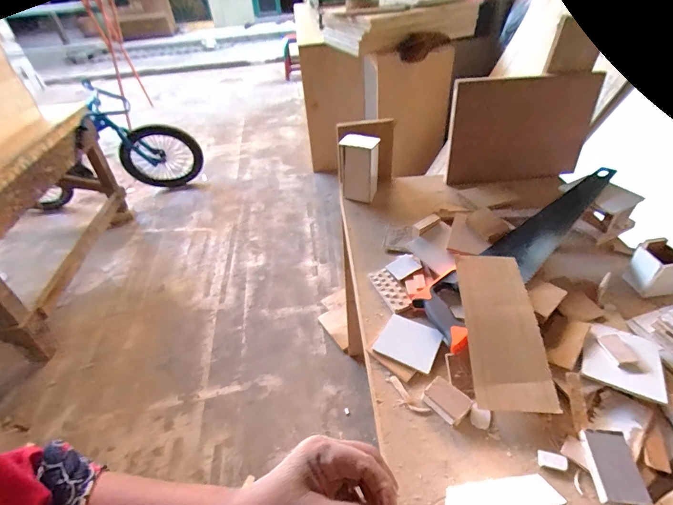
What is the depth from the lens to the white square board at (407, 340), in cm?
57.4
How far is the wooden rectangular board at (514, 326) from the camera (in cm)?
54.4
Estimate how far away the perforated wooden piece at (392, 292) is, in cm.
65.4
